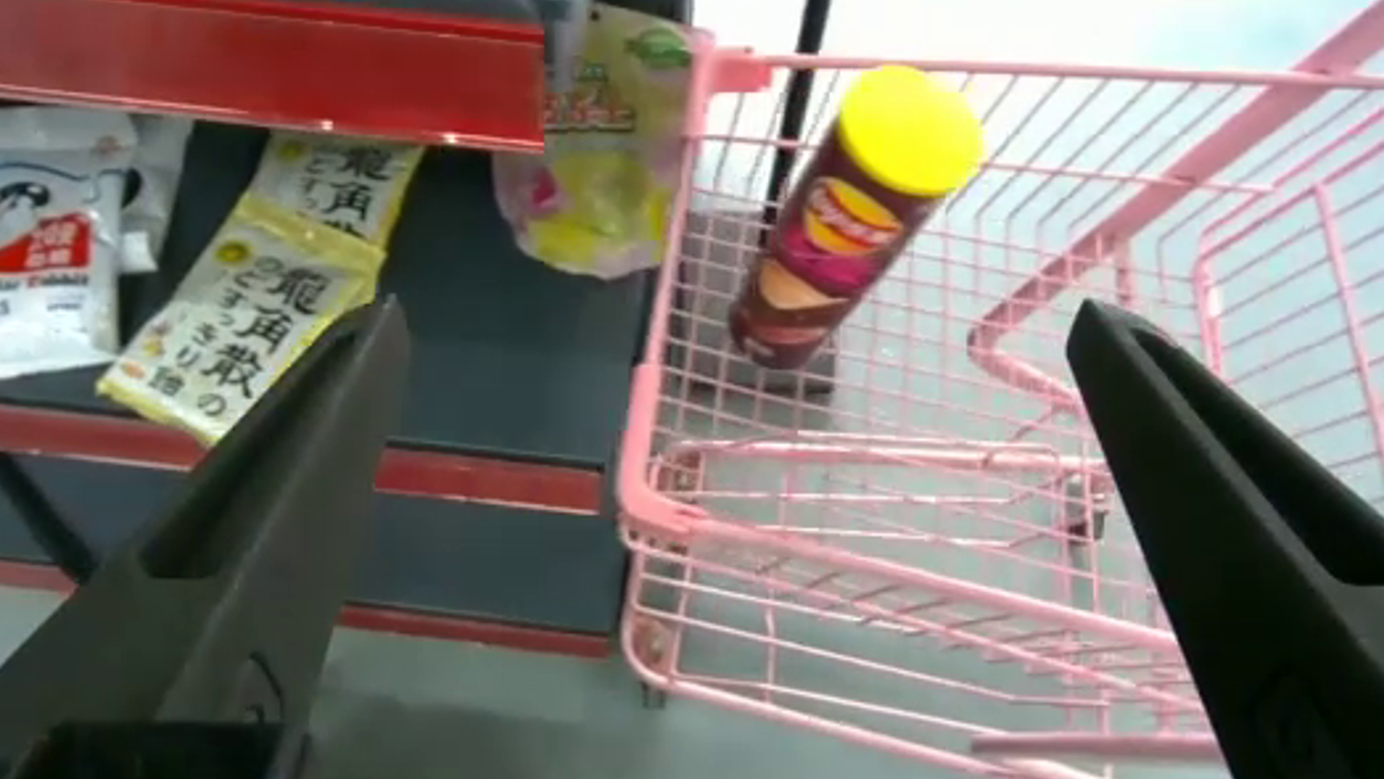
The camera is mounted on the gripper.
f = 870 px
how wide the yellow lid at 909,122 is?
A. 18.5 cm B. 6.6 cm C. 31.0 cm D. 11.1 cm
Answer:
B
